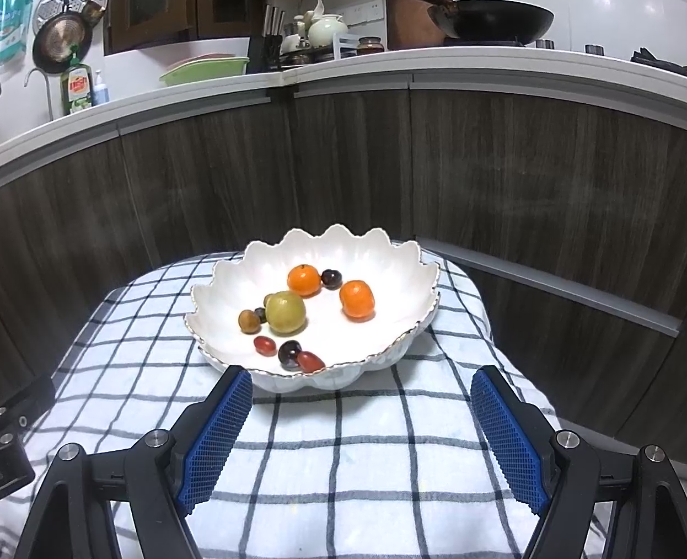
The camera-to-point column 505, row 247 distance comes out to 0.577 m.
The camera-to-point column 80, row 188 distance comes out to 0.507 m.
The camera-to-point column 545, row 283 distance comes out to 0.542 m.
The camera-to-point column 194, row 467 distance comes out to 0.068 m.
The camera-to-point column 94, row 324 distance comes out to 0.423 m.
